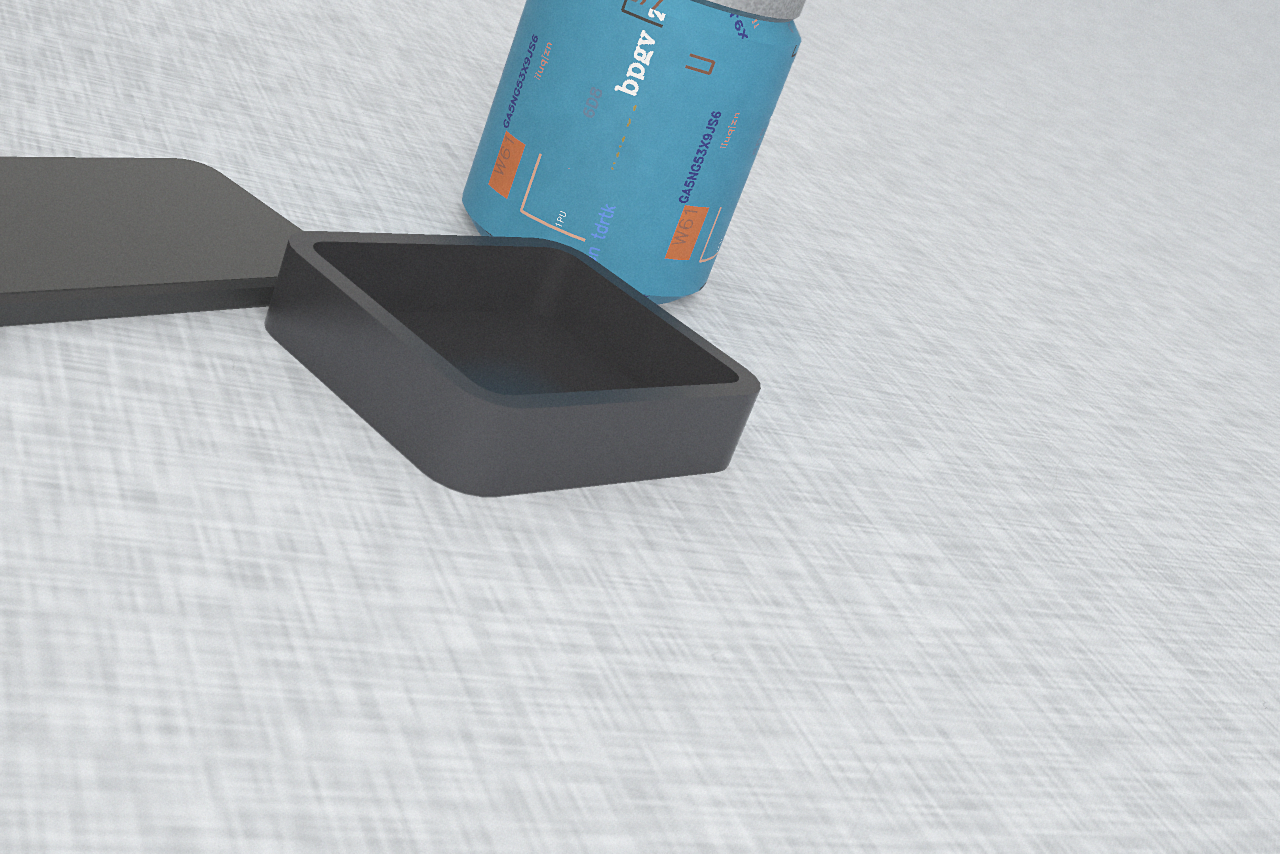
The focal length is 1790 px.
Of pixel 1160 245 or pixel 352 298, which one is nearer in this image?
pixel 352 298

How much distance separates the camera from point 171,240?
0.446m

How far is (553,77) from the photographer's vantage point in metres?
0.520

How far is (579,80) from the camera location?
51.5 centimetres

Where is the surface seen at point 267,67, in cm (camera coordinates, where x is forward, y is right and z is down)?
(63.7, -13.3, -12.8)

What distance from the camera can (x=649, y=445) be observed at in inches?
16.96

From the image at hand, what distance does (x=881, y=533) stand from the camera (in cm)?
45.9

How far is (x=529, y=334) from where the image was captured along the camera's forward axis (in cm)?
48.8

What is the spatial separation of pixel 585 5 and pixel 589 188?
52 mm

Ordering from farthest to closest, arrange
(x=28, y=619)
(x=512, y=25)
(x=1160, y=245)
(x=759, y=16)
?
(x=1160, y=245) > (x=512, y=25) > (x=759, y=16) > (x=28, y=619)

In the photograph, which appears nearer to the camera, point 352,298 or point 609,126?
point 352,298

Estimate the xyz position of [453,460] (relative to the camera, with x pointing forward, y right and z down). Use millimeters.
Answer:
(395, -41, 7)

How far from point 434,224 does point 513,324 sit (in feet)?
0.245

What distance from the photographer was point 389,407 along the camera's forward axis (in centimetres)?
40.6

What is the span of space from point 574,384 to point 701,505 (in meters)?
0.054

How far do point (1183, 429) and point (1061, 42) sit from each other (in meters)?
0.960

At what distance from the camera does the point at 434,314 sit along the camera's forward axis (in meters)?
0.477

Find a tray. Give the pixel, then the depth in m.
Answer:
(507, 347), 0.474 m
